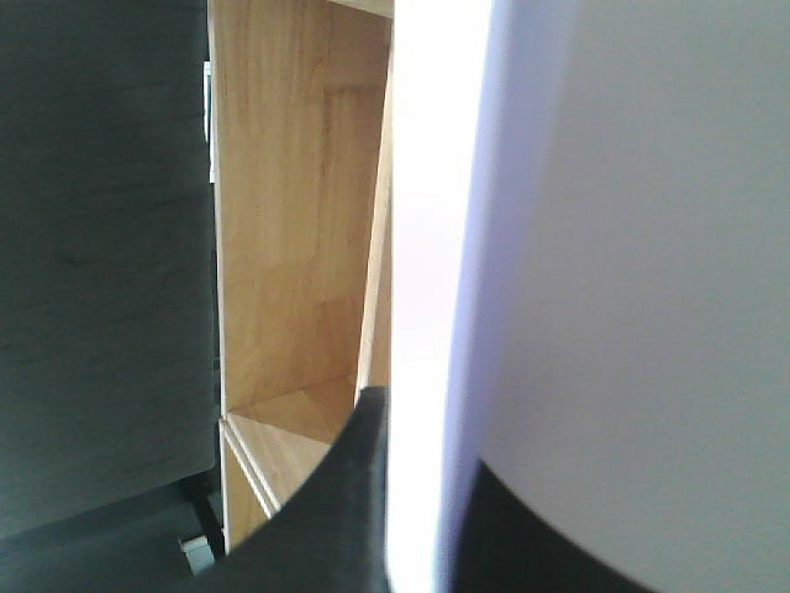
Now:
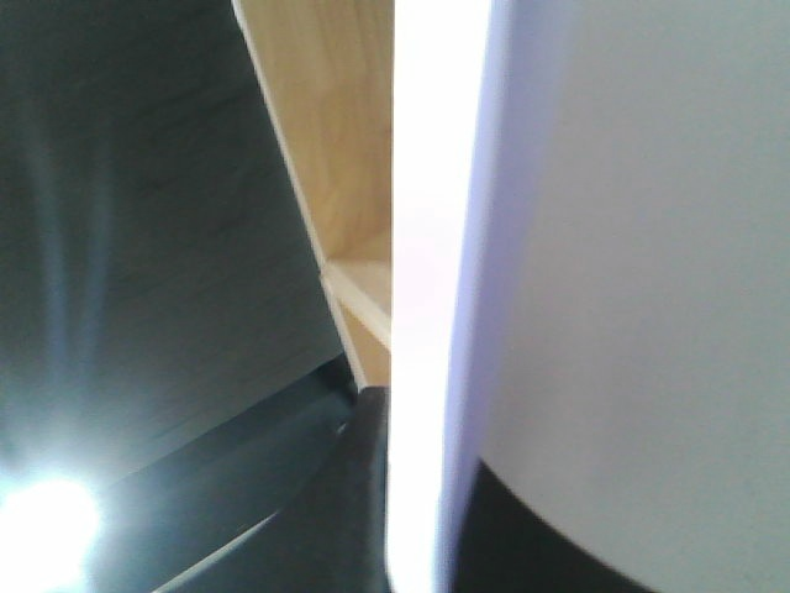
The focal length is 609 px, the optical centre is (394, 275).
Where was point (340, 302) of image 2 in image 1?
[228, 448]
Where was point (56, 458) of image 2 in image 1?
out of view
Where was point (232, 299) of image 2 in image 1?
[114, 388]
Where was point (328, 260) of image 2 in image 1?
[231, 411]
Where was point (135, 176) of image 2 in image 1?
[55, 250]
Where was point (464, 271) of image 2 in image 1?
moved
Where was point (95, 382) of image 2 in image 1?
out of view
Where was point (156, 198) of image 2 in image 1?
[69, 275]
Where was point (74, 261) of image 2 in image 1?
out of view
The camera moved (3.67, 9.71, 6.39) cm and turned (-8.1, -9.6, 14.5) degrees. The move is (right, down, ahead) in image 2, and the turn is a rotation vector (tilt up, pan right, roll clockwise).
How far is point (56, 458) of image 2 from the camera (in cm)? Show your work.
Same point in image 1: out of view, so can't triangulate
Depth by eye ≈ 101.1 cm
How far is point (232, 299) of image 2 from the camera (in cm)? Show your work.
Same point in image 1: (114, 388)
Lens distortion: small
With the camera's turn undone = (114, 388) rotated by (8.1, 9.6, -14.5) degrees = (257, 346)
Shift in y = 346 − 299 = 47 px
Pixels from centre = 346 − 275 = 71 px
Depth = (focal length × move down − pixels from centre × move ahead) / shift = (609 × 9.71 − 71 × 6.39) / 47 = (5913.39 − 453.69) / 47 = 5459.7 / 47 = 116.2 cm
